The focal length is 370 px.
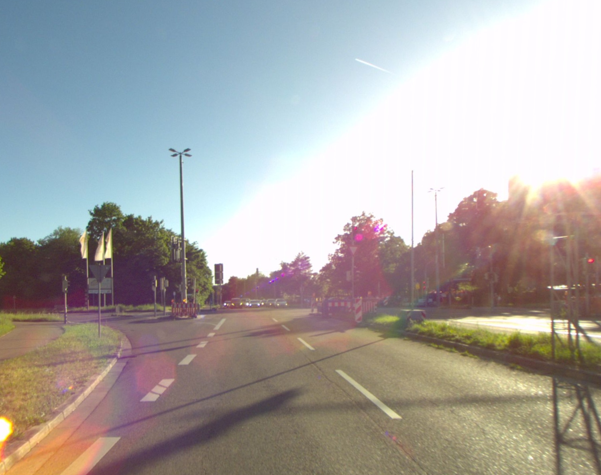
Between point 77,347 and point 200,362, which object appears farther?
point 77,347

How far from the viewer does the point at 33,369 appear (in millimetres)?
7193

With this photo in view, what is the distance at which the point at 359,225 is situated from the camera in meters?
76.1

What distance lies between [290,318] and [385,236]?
52.5 metres

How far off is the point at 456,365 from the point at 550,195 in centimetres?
377

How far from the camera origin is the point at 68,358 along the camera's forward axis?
29.0 feet

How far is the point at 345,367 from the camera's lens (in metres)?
8.39

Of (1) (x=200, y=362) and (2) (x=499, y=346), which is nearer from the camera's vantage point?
(1) (x=200, y=362)

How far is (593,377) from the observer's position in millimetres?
6634

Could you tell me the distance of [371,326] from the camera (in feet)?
54.5

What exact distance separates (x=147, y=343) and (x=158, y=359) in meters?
4.16

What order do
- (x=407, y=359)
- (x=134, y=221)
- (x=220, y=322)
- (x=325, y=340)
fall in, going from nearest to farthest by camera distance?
(x=407, y=359), (x=325, y=340), (x=220, y=322), (x=134, y=221)

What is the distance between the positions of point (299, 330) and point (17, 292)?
78.1 metres

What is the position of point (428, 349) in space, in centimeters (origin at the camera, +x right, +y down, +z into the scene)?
(348, 320, 1078)

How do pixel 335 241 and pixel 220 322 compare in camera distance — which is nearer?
pixel 220 322

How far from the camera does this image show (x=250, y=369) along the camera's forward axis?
8150 mm

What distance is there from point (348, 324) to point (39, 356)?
1431cm

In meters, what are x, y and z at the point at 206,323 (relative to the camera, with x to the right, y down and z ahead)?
(-5.84, 5.17, 21.26)

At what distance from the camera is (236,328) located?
701 inches

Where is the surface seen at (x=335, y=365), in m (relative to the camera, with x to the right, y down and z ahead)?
(0.77, 2.98, 8.48)

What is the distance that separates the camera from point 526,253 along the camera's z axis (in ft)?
185

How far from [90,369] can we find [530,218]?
10.1m

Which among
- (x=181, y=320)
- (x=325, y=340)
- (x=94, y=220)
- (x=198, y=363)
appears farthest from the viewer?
(x=94, y=220)
